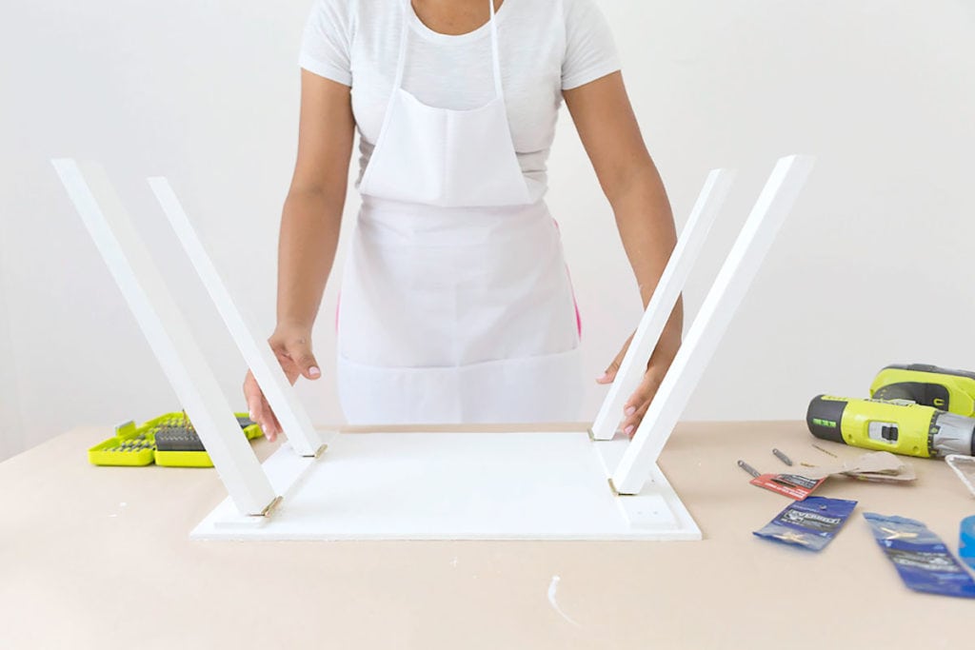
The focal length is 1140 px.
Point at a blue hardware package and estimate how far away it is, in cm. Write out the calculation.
Location: (808, 522)
Endpoints: (758, 536), (855, 506)
Size in pixels = √((855 - 758)² + (536 - 506)²) = 102 px
True size ≈ 10.2 cm
Distance = focal length × true size / size in pixels = 1140 × 10.2 / 102 = 114.0 cm
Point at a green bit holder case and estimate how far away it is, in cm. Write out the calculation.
Location: (147, 446)
Endpoints: (88, 452), (261, 431)
Size in pixels = √((261 - 88)² + (452 - 431)²) = 174 px
True size ≈ 20.8 cm
Distance = focal length × true size / size in pixels = 1140 × 20.8 / 174 = 136.3 cm
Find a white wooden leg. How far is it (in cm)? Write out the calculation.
Location: (166, 334)
Endpoints: (69, 159), (262, 513)
Size in pixels = √((262 - 69)² + (513 - 159)²) = 403 px
True size ≈ 39.5 cm
Distance = focal length × true size / size in pixels = 1140 × 39.5 / 403 = 111.7 cm
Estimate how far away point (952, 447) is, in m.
1.303
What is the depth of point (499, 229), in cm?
174.7
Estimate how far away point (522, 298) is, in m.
1.757
